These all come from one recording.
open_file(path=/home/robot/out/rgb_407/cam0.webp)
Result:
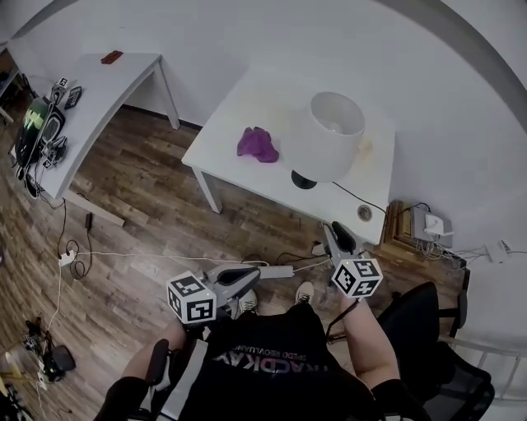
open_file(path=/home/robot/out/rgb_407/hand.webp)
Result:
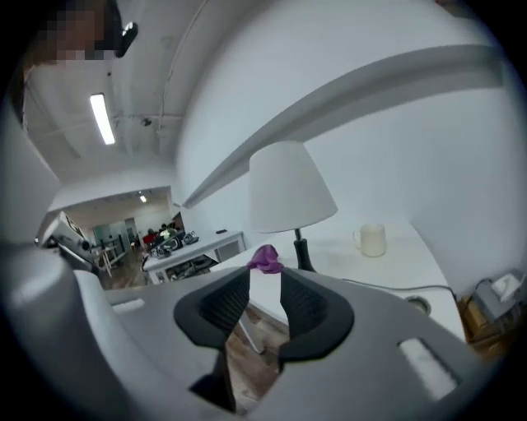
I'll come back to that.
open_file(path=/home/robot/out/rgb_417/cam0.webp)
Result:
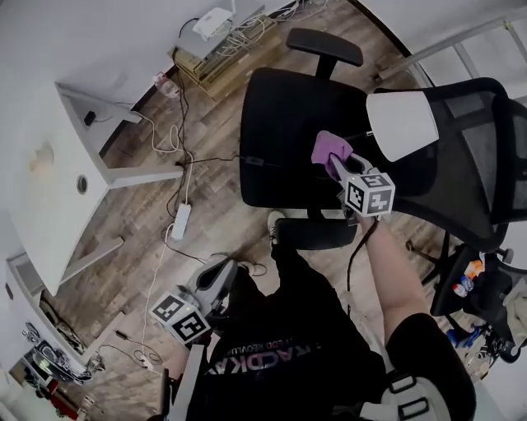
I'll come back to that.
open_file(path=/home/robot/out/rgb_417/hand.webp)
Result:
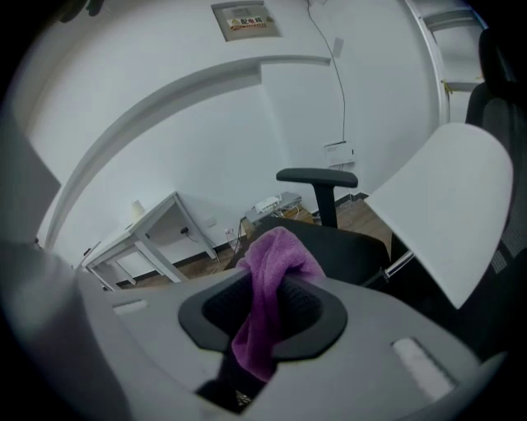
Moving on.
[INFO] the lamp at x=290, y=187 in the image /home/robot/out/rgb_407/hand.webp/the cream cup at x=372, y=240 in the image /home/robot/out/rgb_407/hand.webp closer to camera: the lamp
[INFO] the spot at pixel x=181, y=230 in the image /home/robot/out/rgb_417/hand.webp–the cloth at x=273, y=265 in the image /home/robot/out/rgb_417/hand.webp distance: 124 centimeters
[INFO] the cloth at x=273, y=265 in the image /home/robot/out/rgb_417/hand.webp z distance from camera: 9 centimeters
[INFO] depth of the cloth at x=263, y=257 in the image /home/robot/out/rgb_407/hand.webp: 45 centimeters
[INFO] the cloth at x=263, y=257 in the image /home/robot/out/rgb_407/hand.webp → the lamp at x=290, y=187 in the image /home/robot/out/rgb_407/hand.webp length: 32 centimeters
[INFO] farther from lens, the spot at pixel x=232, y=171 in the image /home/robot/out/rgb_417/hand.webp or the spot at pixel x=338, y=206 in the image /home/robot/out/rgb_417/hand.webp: the spot at pixel x=338, y=206 in the image /home/robot/out/rgb_417/hand.webp
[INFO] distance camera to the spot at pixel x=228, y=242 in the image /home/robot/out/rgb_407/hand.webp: 125 centimeters
